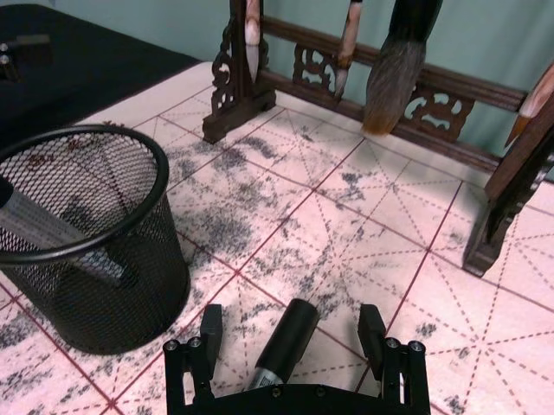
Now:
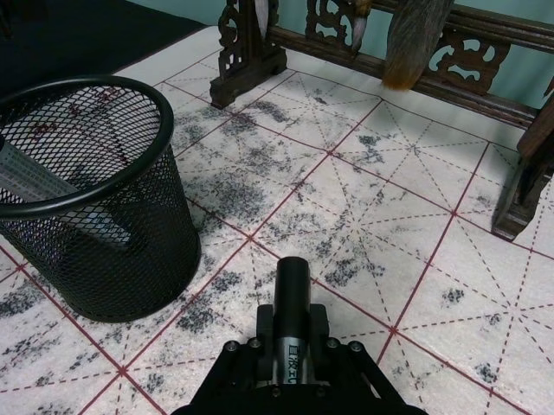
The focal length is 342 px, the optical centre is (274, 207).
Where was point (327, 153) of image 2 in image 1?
[312, 190]
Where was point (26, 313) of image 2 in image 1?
[19, 345]
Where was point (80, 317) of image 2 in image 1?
[72, 349]
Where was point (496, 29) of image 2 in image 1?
[461, 88]
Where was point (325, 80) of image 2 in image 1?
[311, 118]
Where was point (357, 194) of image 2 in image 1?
[339, 231]
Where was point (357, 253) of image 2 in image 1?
[337, 288]
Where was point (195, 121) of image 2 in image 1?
[187, 155]
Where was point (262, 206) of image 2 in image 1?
[250, 241]
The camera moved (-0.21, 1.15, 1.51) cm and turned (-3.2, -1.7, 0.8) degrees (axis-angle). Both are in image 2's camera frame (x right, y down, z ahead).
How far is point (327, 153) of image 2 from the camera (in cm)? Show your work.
In image 1: (312, 190)
Lens distortion: small
With the camera's turn undone = (312, 190) rotated by (3.2, 1.7, -0.8) degrees = (322, 170)
Disparity in y = 170 − 153 = 17 px
Pixels from centre = 170 − 207 = -37 px
Depth = (focal length × move down − pixels from centre × move ahead) ÷ disparity = (342 × 1.15 − (-37) × 1.51) ÷ 17 = (393.3 − (-55.87)) ÷ 17 = 449.17 ÷ 17 = 26.4 cm
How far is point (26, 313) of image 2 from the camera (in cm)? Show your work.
In image 1: (19, 345)
Lens distortion: small
With the camera's turn undone = (19, 345) rotated by (3.2, 1.7, -0.8) degrees = (41, 324)
Disparity in x = 41 − 26 = 15 px
Pixels from centre = 41 − 274 = -233 px
Depth = (focal length × move right − pixels from centre × move ahead) ÷ disparity = (342 × (-0.21) − (-233) × 1.51) ÷ 15 = (-71.82 − (-351.83)) ÷ 15 = 280.01 ÷ 15 = 18.7 cm
